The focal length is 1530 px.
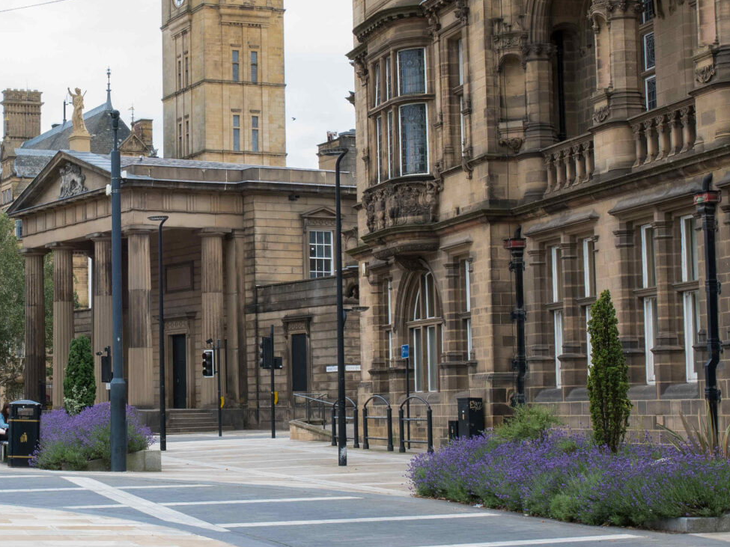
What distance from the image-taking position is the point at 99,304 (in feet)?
232

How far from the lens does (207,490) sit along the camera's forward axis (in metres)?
24.4

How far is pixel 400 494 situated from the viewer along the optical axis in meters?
23.1

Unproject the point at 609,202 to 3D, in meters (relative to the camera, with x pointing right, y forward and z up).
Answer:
(4.61, 30.22, 1.37)

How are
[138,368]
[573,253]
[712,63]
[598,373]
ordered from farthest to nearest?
[138,368], [573,253], [712,63], [598,373]

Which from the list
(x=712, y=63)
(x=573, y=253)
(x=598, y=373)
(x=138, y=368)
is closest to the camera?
(x=598, y=373)

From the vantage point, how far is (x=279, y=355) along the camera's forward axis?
2561 inches

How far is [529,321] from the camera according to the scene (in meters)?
33.7

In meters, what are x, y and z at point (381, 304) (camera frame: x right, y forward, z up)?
(0.39, 40.39, -0.82)

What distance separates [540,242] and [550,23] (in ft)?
15.9

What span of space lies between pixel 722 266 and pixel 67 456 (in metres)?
14.0

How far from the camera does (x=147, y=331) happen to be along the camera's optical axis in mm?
64302

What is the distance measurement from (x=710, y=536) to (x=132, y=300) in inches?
1961

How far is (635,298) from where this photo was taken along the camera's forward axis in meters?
29.7

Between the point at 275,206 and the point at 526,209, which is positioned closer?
the point at 526,209

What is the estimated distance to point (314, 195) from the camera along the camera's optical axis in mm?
69312

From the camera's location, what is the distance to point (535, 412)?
2391cm

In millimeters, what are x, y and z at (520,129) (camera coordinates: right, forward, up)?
(3330, 34066, 3136)

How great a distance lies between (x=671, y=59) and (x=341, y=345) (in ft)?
36.1

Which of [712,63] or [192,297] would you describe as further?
[192,297]

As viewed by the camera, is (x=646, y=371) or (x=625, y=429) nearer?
(x=625, y=429)

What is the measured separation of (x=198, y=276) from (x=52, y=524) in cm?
5488

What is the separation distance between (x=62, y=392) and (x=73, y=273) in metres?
10.5
